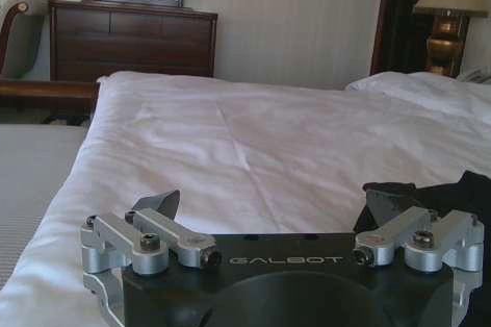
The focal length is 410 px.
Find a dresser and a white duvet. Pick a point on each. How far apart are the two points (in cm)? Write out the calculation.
Dresser: at (100, 39), depth ≈ 281.6 cm
White duvet: at (262, 158), depth ≈ 76.2 cm
Gap across the image ≈ 119.7 cm
Depth gap = 281.6 - 76.2 = 205.4 cm
Distance = √(gap across the image² + depth gap²) = √(119.7² + 205.4²) = 237.7 cm
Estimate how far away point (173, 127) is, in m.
0.925
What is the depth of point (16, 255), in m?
0.687
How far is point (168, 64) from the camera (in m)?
2.951
